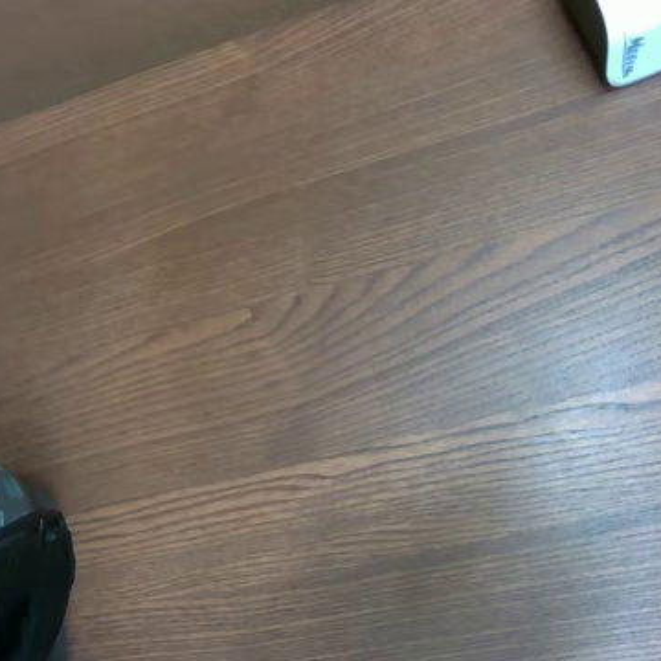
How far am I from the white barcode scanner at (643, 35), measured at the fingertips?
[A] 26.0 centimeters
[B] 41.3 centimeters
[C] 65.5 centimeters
[B] 41.3 centimeters
